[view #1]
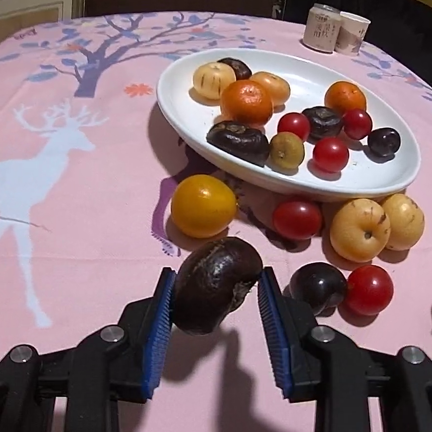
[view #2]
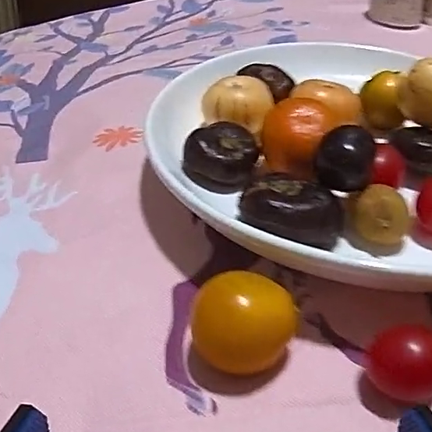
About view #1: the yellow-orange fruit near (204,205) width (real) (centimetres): 3.8
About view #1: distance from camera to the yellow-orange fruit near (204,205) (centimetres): 17.0
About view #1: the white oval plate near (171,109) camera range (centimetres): 23.0
